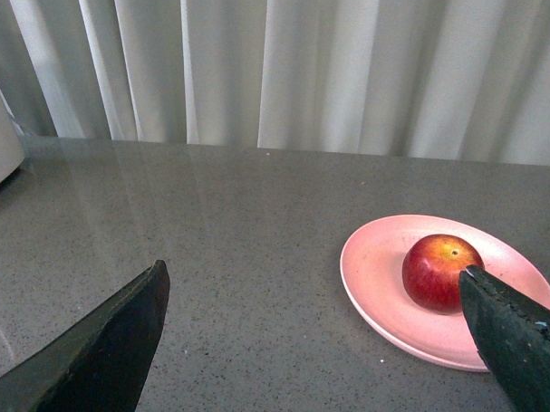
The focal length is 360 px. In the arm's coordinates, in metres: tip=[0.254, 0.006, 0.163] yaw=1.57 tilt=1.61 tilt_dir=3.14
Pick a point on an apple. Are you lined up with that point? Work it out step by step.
Apple: at (434, 263)
Spot straight below the gripper: below the picture
Error right in the picture ~ 0.151 m
Error up in the picture ~ 0.205 m
Picture right, in the arm's axes = (cos(yaw), sin(yaw)) = (cos(1.57), sin(1.57)) = (0.001, 1.000)
Picture up, in the arm's axes = (-sin(yaw), cos(yaw)) = (-1.000, 0.001)
Move = error right * picture right + error up * picture up = 0.151 * (0.001, 1.000) + 0.205 * (-1.000, 0.001) = (-0.205, 0.151) m
Goal = tip + move = (0.254, 0.006) + (-0.205, 0.151) = (0.049, 0.157) m
Length of the move = sqrt((-0.205)**2 + 0.151**2) = 0.255 m
Lined up (within 0.02 m)? 0.255 >= 0.02, so no
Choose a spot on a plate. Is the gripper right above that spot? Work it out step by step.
Plate: at (414, 328)
Spot straight below the gripper: below the picture
Error right in the picture ~ 0.137 m
Error up in the picture ~ 0.183 m
Picture right, in the arm's axes = (cos(yaw), sin(yaw)) = (cos(1.57), sin(1.57)) = (0.001, 1.000)
Picture up, in the arm's axes = (-sin(yaw), cos(yaw)) = (-1.000, 0.001)
Move = error right * picture right + error up * picture up = 0.137 * (0.001, 1.000) + 0.183 * (-1.000, 0.001) = (-0.183, 0.137) m
Goal = tip + move = (0.254, 0.006) + (-0.183, 0.137) = (0.071, 0.143) m
Length of the move = sqrt((-0.183)**2 + 0.137**2) = 0.229 m
Lined up (within 0.02 m)? 0.229 >= 0.02, so no
